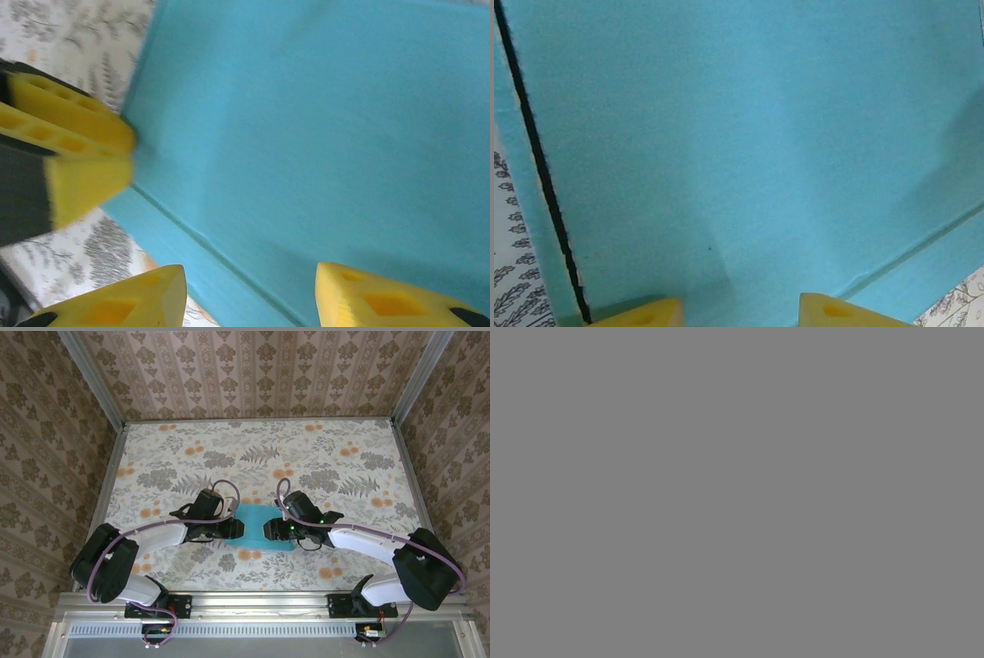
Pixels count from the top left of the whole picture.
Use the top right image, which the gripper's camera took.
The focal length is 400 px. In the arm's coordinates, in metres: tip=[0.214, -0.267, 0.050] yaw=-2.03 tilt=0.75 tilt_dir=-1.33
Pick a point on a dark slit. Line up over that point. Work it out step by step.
Dark slit: pixel (532, 133)
Where the gripper would land: (715, 302)
Gap right in the picture ~ -0.042 m
Gap up in the picture ~ 0.042 m
Picture right, in the arm's axes = (cos(yaw), sin(yaw)) = (cos(-2.03), sin(-2.03)) = (-0.443, -0.896)
Picture up, in the arm's axes = (-sin(yaw), cos(yaw)) = (0.896, -0.443)
Move = gap right * picture right + gap up * picture up = -0.042 * (-0.443, -0.896) + 0.042 * (0.896, -0.443) = (0.056, 0.019) m
New position = tip + move = (0.214, -0.267) + (0.056, 0.019) = (0.270, -0.248) m
Length of the move = sqrt(0.056**2 + 0.019**2) = 0.059 m
Already lined up (within 0.02 m)? 0.059 >= 0.02, so no
